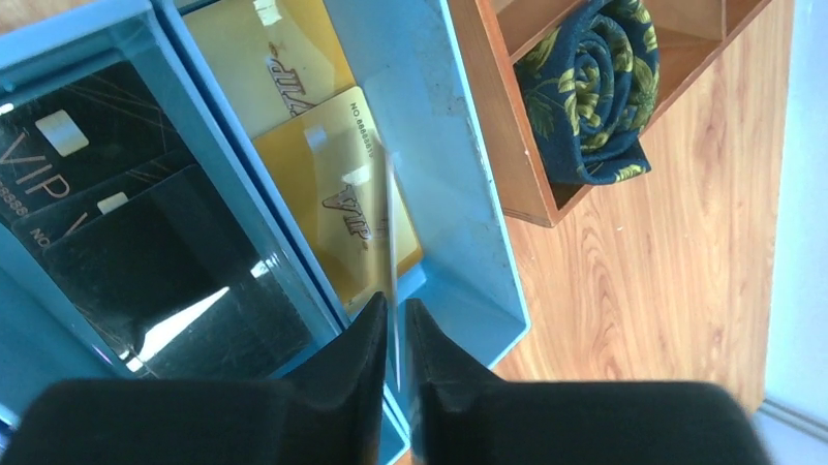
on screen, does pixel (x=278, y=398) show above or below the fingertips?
Below
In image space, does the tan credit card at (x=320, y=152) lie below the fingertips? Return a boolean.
False
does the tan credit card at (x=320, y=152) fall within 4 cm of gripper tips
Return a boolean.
False
